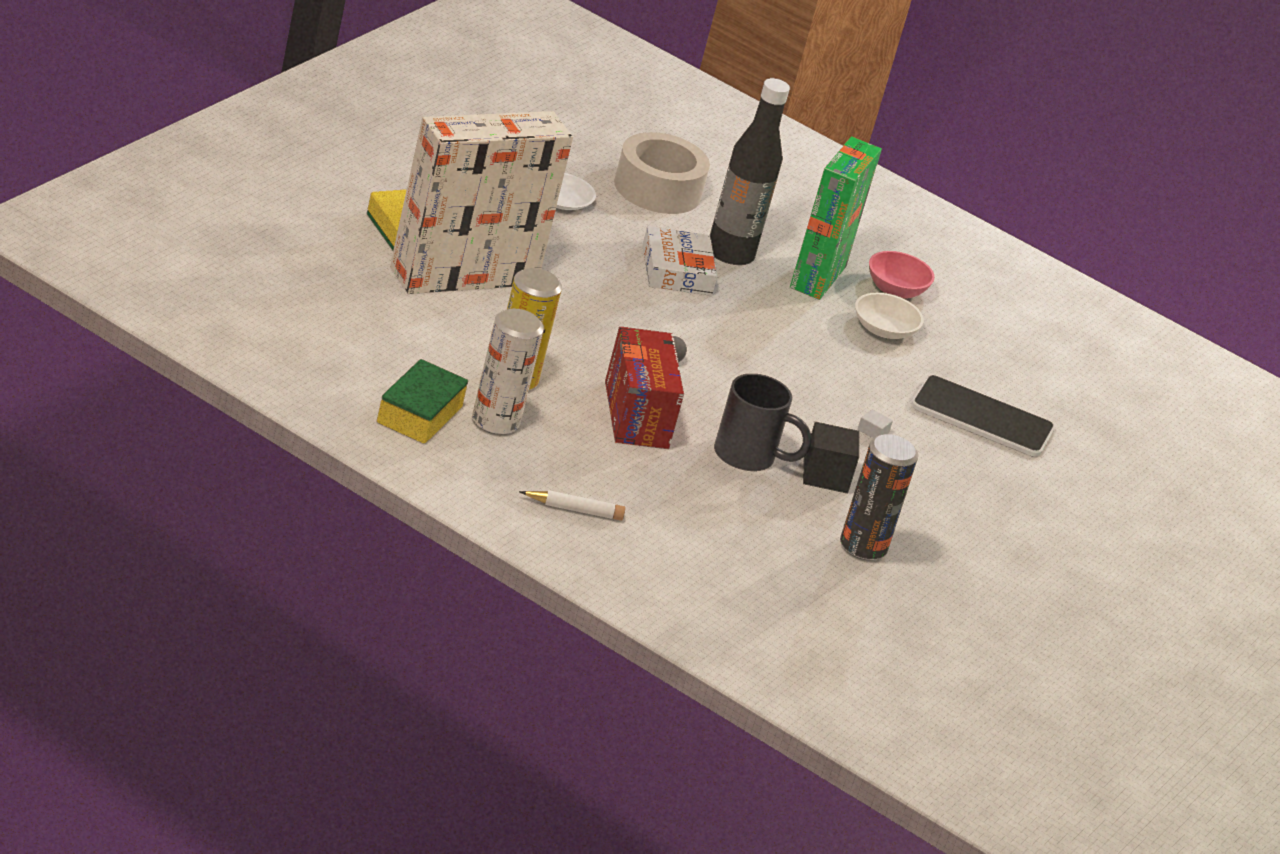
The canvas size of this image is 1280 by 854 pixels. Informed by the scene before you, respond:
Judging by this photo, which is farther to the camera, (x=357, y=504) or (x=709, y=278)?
(x=357, y=504)

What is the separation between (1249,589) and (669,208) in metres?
0.86

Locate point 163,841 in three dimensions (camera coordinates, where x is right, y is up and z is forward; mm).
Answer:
(-562, -489, 4255)

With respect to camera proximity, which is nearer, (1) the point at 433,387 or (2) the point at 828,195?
(1) the point at 433,387

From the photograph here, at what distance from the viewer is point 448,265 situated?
4.07m

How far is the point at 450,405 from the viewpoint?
386.7cm

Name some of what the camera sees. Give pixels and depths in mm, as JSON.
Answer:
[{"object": "can", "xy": [879, 497], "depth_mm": 3795}, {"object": "phone", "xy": [983, 415], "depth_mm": 4116}]

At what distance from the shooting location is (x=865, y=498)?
3804 mm

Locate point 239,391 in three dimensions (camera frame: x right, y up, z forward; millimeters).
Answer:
(-427, 38, 3846)

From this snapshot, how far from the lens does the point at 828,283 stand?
14.000 ft

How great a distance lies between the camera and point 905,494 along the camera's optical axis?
3.81 meters

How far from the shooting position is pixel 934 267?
438.1 cm

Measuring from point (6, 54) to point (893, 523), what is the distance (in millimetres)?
2321

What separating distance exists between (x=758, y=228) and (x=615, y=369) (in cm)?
38.2

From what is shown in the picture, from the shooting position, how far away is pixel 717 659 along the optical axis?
3647mm

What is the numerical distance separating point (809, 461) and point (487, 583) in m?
0.98

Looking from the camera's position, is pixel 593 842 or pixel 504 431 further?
pixel 593 842

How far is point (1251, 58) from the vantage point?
6.61m
